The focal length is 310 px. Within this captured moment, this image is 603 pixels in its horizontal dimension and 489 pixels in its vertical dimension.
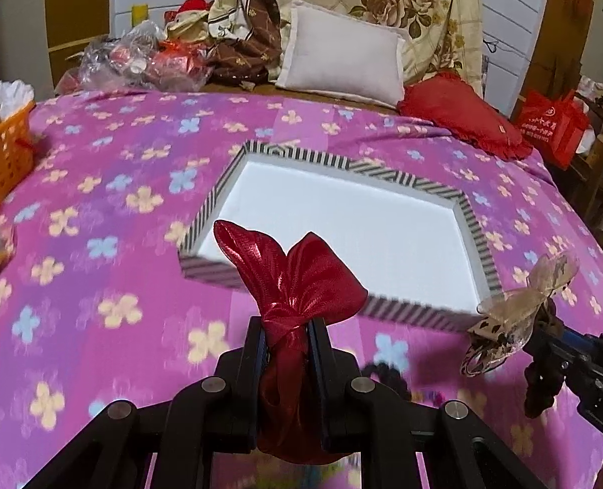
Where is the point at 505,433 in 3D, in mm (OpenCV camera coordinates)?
(196, 174, 201)

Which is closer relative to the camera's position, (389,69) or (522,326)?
(522,326)

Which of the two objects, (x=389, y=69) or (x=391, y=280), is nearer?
(x=391, y=280)

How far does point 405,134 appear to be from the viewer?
598 mm

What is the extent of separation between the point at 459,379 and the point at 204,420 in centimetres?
26.3

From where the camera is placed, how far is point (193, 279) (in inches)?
10.97

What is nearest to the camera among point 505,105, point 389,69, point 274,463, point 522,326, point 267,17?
point 522,326

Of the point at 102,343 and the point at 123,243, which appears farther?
the point at 123,243

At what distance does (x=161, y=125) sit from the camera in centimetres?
50.4

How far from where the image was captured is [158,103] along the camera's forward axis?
1.936ft

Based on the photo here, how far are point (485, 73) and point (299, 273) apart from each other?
1.397 m

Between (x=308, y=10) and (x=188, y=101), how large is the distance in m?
0.595

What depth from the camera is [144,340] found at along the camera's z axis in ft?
0.741

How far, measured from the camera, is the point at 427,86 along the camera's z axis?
832 millimetres

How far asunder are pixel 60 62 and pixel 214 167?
3.903 ft

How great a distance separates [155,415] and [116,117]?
65.5cm

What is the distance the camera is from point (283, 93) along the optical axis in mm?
822

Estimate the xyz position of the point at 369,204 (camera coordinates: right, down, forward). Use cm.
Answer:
(9.2, -5.4, 40.4)

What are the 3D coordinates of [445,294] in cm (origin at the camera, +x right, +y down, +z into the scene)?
(16.1, 5.4, 31.4)

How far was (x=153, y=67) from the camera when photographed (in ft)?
2.301

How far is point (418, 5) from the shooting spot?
2.565 feet

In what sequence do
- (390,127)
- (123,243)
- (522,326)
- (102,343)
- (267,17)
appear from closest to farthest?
(522,326) < (102,343) < (123,243) < (390,127) < (267,17)

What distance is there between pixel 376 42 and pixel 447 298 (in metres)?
0.921
